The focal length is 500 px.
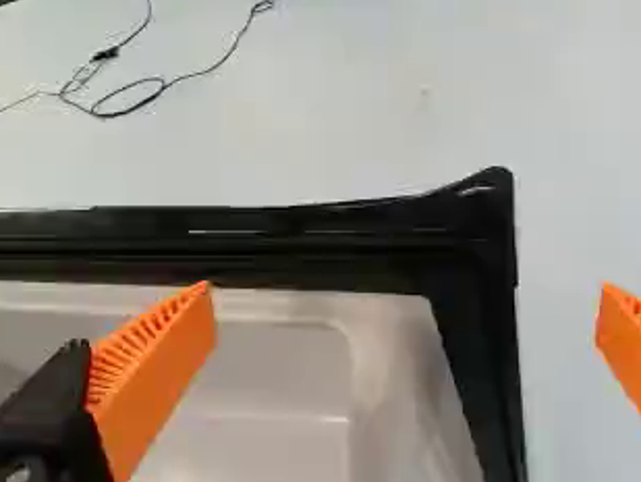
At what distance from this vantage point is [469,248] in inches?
6.81

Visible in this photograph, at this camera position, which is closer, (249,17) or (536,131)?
(536,131)

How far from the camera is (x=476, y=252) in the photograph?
0.173 metres

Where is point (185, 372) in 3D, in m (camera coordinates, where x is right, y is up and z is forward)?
(-0.042, -0.042, 0.177)

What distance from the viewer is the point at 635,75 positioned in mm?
1379

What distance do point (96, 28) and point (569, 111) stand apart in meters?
2.785

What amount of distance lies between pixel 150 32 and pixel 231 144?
4.569 feet

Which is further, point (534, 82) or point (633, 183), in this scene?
point (534, 82)

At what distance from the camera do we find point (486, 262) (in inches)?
6.93

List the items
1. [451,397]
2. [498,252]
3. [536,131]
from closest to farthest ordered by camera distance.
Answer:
[498,252] < [451,397] < [536,131]

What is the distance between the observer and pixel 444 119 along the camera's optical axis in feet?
4.999

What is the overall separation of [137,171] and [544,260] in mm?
1412

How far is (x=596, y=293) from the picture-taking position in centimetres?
98.1

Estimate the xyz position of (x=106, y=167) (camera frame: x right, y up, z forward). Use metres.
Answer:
(-0.761, 0.277, 1.941)

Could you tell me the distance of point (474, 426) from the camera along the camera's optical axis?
283 millimetres

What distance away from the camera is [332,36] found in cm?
215.1

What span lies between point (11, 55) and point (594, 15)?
3.180 m

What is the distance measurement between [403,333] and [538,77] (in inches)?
62.92

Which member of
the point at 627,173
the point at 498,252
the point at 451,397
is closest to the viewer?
the point at 498,252

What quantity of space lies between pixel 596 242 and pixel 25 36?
138.72 inches

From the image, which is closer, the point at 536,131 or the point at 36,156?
the point at 536,131

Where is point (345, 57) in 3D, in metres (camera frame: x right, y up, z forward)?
(0.101, 0.758, 1.990)

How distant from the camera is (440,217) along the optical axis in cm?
17.6
